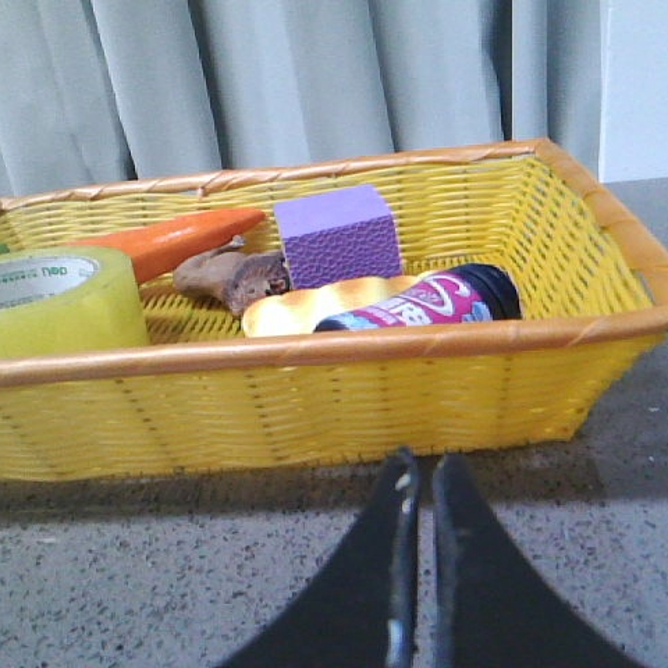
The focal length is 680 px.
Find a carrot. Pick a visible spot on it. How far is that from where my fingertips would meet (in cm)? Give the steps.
Where the fingertips would meet: at (419, 504), depth ≈ 11.7 cm
Carrot: at (157, 247), depth ≈ 42.4 cm
Ahead = object depth - fingertip depth = 42.4 - 11.7 = 30.7 cm
Right of the fingertips ≈ -16.0 cm
Down from the fingertips ≈ -7.7 cm
Total distance = sqrt(ahead^2 + right^2 + down^2) = sqrt(30.7^2 + (-16.0)^2 + (-7.7)^2) = 35.5 cm
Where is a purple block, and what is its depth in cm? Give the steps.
Pixel: (337, 233)
Opposite edges: (284, 249), (394, 227)
Apparent size = sqrt((394 - 284)^2 + (249 - 227)^2) = 112 px
True size ≈ 5.8 cm
Depth = focal length * true size / apparent size = 680 * 5.8 / 112 = 35.2 cm
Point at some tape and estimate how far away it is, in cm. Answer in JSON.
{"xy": [53, 299], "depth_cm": 30.7}
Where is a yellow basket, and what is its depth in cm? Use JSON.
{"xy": [205, 400], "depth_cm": 22.0}
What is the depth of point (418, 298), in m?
0.269
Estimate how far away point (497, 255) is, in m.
0.436
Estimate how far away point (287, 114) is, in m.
0.613
